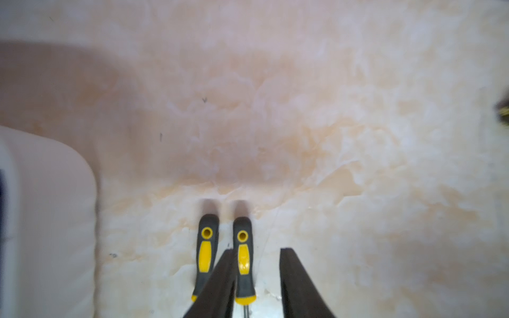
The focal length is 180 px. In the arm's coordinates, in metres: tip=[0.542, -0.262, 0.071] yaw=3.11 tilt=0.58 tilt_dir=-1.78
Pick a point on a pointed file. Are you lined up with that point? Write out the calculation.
Pointed file: at (206, 254)
Spot straight below the gripper: (251, 233)
Gap right in the image ≈ -0.034 m
Gap up in the image ≈ -0.013 m
Image right, in the arm's axes = (cos(yaw), sin(yaw)) = (cos(3.11), sin(3.11)) = (-1.000, 0.032)
Image up, in the arm's axes = (-sin(yaw), cos(yaw)) = (-0.032, -1.000)
Move = gap right · image right + gap up · image up = -0.034 · (-1.000, 0.032) + (-0.013) · (-0.032, -1.000) = (0.034, 0.012) m
Goal = tip + move = (0.542, -0.262) + (0.034, 0.012) = (0.576, -0.250) m
Distance to move = √(0.034² + 0.012²) = 0.036 m
Lined up (within 0.02 m)? 0.036 ≥ 0.02, so no
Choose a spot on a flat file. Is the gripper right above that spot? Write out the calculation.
Flat file: at (242, 258)
Spot straight below the gripper: (251, 233)
Gap right in the image ≈ -0.006 m
Gap up in the image ≈ -0.017 m
Image right, in the arm's axes = (cos(yaw), sin(yaw)) = (cos(3.11), sin(3.11)) = (-1.000, 0.032)
Image up, in the arm's axes = (-sin(yaw), cos(yaw)) = (-0.032, -1.000)
Move = gap right · image right + gap up · image up = -0.006 · (-1.000, 0.032) + (-0.017) · (-0.032, -1.000) = (0.007, 0.017) m
Goal = tip + move = (0.542, -0.262) + (0.007, 0.017) = (0.549, -0.245) m
Distance to move = √(0.007² + 0.017²) = 0.018 m
Lined up (within 0.02 m)? 0.018 < 0.02, so yes
